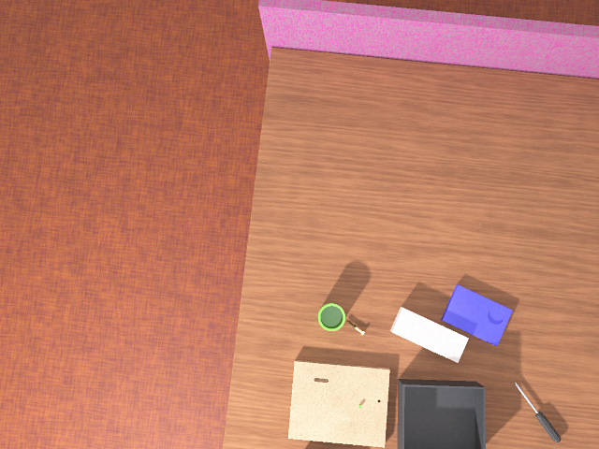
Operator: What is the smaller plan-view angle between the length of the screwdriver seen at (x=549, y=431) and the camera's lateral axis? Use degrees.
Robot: Roughly 54°.
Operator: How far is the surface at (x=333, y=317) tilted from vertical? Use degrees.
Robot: Roughly 89°.
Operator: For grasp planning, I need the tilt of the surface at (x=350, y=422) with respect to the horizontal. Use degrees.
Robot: Roughly 0°.
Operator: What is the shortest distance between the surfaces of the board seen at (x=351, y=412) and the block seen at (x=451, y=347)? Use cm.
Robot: Roughly 6.2 cm.
